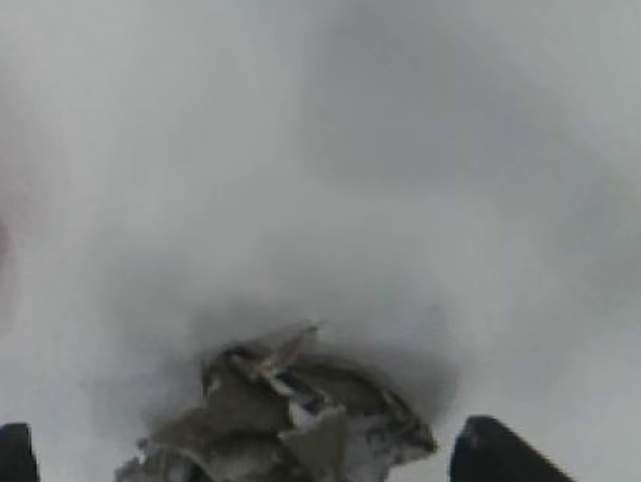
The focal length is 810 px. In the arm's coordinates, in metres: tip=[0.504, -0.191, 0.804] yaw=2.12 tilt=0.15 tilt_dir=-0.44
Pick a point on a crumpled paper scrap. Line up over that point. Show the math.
Crumpled paper scrap: at (273, 431)
Going straight down, the gripper lands at: (240, 444)
Gap right in the picture ≈ 0.005 m
Gap up in the picture ≈ 0.001 m
Picture right, in the arm's axes = (cos(yaw), sin(yaw)) = (cos(2.12), sin(2.12)) = (-0.522, 0.853)
Picture up, in the arm's axes = (-sin(yaw), cos(yaw)) = (-0.853, -0.522)
Move = gap right × picture right + gap up × picture up = 0.005 × (-0.522, 0.853) + 0.001 × (-0.853, -0.522) = (-0.003, 0.004) m
Goal = tip + move = (0.504, -0.191) + (-0.003, 0.004) = (0.501, -0.187) m
Length of the move = √((-0.003)² + 0.004²) = 0.005 m
Already lined up (within 0.02 m)? 0.005 < 0.02, so yes
